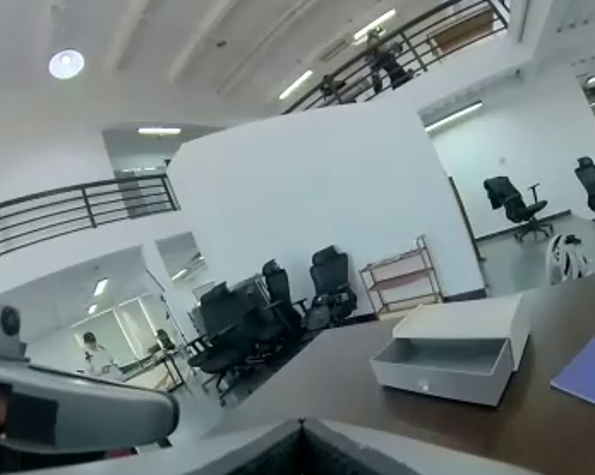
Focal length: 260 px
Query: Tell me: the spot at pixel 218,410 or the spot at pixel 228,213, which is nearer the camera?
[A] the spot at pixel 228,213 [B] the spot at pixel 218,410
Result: B
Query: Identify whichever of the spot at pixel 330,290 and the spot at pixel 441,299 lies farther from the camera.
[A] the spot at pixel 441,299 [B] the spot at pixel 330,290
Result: B
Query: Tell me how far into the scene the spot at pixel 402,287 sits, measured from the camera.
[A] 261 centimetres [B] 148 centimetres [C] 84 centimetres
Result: A
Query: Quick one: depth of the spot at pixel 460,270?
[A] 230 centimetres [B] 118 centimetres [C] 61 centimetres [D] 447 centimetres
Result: A
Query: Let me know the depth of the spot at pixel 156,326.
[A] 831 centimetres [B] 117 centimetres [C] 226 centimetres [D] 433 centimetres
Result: A
